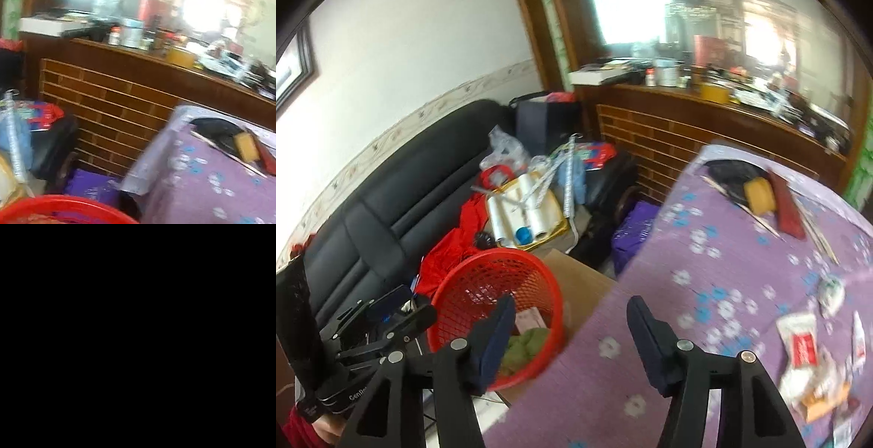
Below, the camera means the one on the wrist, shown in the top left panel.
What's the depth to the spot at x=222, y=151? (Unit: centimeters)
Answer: 56.0 cm
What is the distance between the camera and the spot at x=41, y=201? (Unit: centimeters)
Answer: 25.1 cm
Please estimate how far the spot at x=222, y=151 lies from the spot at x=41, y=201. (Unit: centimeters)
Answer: 42.5 cm
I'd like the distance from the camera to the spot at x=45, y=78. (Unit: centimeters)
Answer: 108.0 cm
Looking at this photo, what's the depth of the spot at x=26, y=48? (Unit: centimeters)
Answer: 106.1 cm
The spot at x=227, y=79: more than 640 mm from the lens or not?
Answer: yes
